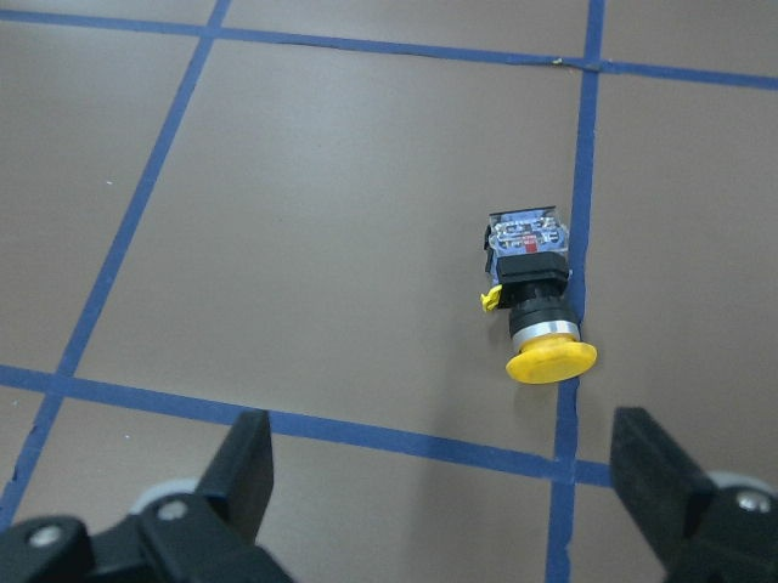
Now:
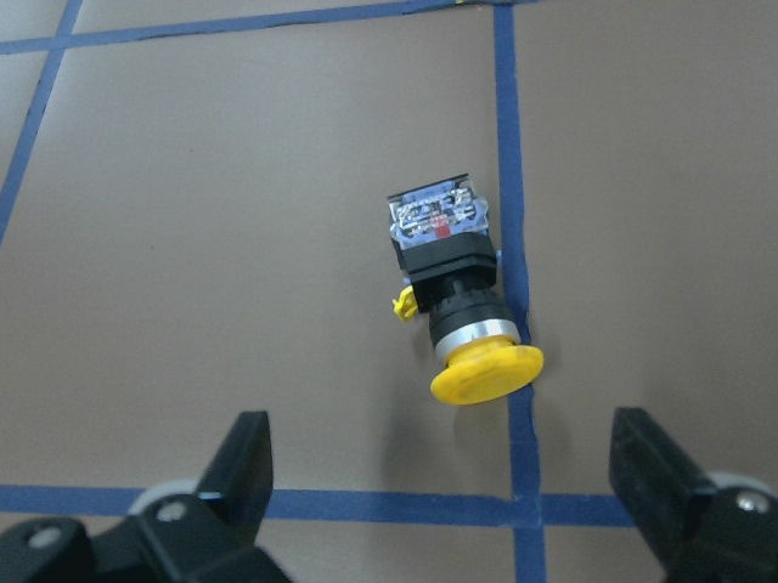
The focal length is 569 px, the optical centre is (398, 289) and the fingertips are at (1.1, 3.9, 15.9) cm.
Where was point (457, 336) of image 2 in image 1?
[533, 329]
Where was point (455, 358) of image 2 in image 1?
[528, 346]
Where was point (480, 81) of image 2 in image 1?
[566, 131]
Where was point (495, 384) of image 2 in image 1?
[557, 370]
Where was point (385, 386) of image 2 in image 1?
[463, 360]
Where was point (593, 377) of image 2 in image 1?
[627, 377]
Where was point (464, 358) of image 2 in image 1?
[537, 347]
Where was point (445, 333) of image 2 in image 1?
[524, 326]
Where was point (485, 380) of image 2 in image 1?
[553, 365]
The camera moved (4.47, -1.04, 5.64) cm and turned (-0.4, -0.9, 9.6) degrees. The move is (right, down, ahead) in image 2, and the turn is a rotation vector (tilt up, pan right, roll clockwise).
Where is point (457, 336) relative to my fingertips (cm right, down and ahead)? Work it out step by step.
Match in image 1: (533, 329)
Lens distortion: small
Without the rotation = (533, 329) rotated by (0.4, 0.9, -9.6) degrees = (547, 301)
Disparity in x = 547 - 457 = 90 px
Pixels from centre = 547 - 398 = 149 px
Depth = (focal length * move right - pixels from centre * move ahead) / disparity = (569 * 4.47 - 149 * 5.64) / 90 = (2543.43 - 840.36) / 90 = 1703.07 / 90 = 18.9 cm
Right of the camera = (x - centre x) * depth / focal length = (457 - 398) * 18.9 / 569 = 2.0 cm
Down from the camera = (y - centre y) * depth / focal length = (336 - 289) * 18.9 / 569 = 1.6 cm
From the fingertips = (right, down, depth) - fingertips = (2.0, 1.6, 18.9) - (1.1, 3.9, 15.9) = (0.9, -2.3, 3.0) cm
Between the fingers? no
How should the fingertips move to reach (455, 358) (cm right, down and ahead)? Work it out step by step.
Match in image 1: (528, 346)
Lens distortion: small
Without the rotation = (528, 346) rotated by (0.4, 0.9, -9.6) degrees = (545, 319)
Disparity in x = 545 - 455 = 90 px
Pixels from centre = 545 - 398 = 147 px
Depth = (focal length * move right - pixels from centre * move ahead) / disparity = (569 * 4.47 - 147 * 5.64) / 90 = (2543.43 - 829.08) / 90 = 1714.35 / 90 = 19.0 cm
Right of the camera = (x - centre x) * depth / focal length = (455 - 398) * 19.0 / 569 = 1.9 cm
Down from the camera = (y - centre y) * depth / focal length = (358 - 289) * 19.0 / 569 = 2.3 cm
From the fingertips = (right, down, depth) - fingertips = (1.9, 2.3, 19.0) - (1.1, 3.9, 15.9) = (0.8, -1.6, 3.1) cm
Between the fingers? no
